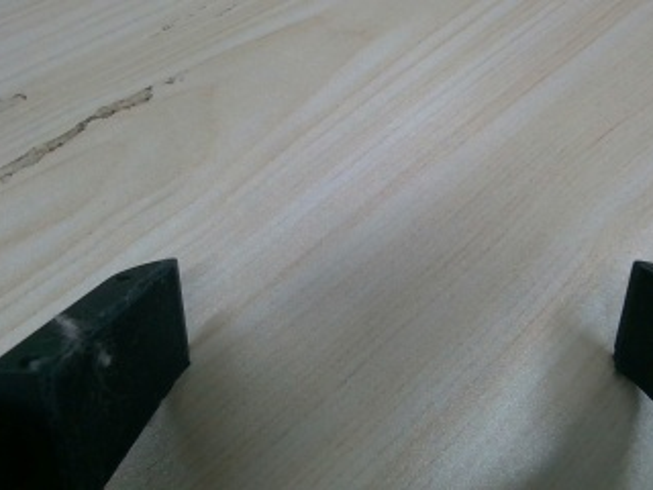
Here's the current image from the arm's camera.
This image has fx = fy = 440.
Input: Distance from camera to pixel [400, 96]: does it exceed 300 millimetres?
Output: No
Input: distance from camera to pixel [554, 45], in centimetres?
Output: 13.8 centimetres
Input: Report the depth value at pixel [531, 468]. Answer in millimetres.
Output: 87 millimetres
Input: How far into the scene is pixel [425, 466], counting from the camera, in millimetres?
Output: 89 millimetres
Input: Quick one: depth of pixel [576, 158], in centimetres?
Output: 11.9 centimetres
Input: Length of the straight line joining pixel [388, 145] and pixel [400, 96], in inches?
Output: 0.7 inches
